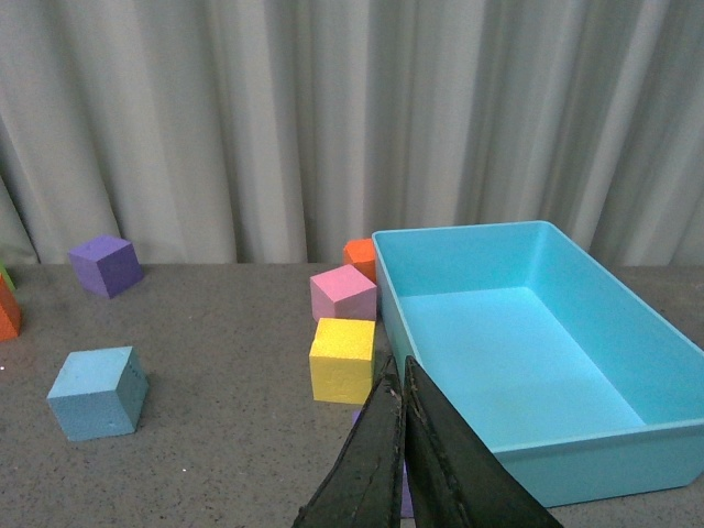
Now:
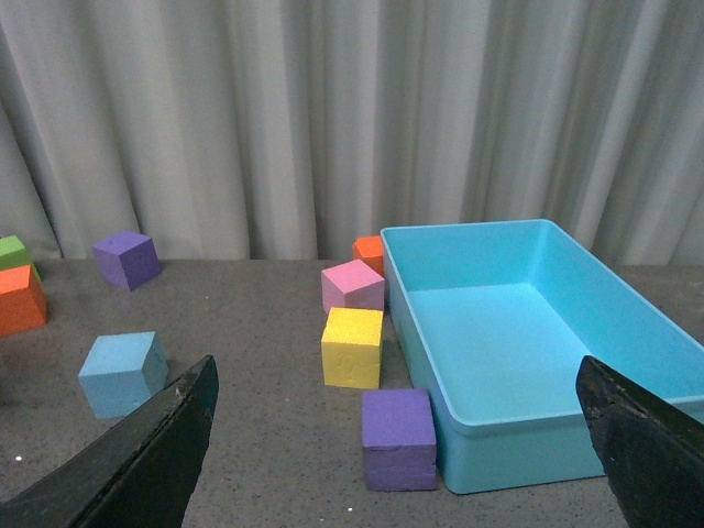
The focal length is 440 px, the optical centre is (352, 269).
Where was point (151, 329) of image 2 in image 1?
[129, 342]
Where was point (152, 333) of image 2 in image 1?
[129, 348]
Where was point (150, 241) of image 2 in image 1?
[130, 246]
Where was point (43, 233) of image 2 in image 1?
[17, 238]
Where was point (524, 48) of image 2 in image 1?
[520, 41]
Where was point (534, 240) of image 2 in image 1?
[531, 242]
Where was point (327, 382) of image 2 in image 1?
[316, 397]
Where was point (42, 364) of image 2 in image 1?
[13, 381]
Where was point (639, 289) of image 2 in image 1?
[640, 292]
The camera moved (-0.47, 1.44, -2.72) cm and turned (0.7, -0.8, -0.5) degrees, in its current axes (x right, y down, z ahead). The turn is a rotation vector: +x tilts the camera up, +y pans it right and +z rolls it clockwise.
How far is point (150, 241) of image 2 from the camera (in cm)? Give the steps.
In image 1: (130, 246)
Lens distortion: small
With the camera's turn undone = (130, 246) rotated by (-0.7, 0.8, 0.5) degrees = (138, 250)
Parallax in x = 138 - 150 = -12 px
Pixels from centre = 138 - 352 = -214 px
Depth = (focal length × move right - pixels from centre × move ahead) / parallax = (440 × (-0.47) - (-214) × (-2.72)) / (-12) = (-206.8 - 582.08) / (-12) = -788.88 / (-12) = 65.7 cm
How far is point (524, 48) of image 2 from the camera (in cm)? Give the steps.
In image 1: (520, 41)
Lens distortion: small
With the camera's turn undone = (520, 41) rotated by (-0.7, 0.8, 0.5) degrees = (528, 48)
Parallax in x = 528 - 524 = 4 px, too small to triangulate
Depth by eye ≈ 60.2 cm
